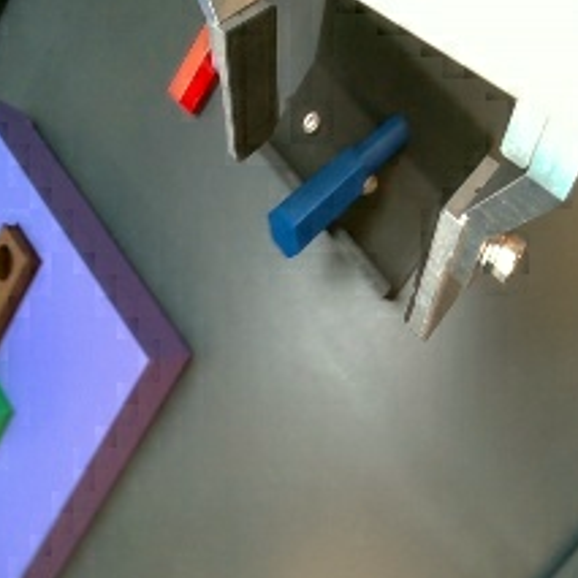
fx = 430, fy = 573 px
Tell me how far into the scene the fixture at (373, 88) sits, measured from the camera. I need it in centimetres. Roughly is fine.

26

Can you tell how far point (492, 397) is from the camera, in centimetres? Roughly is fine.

25

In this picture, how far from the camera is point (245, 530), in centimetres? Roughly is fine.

30

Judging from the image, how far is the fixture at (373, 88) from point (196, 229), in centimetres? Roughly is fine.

15

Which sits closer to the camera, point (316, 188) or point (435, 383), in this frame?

point (316, 188)

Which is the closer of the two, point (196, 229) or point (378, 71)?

point (378, 71)

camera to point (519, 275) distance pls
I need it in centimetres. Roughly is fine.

25

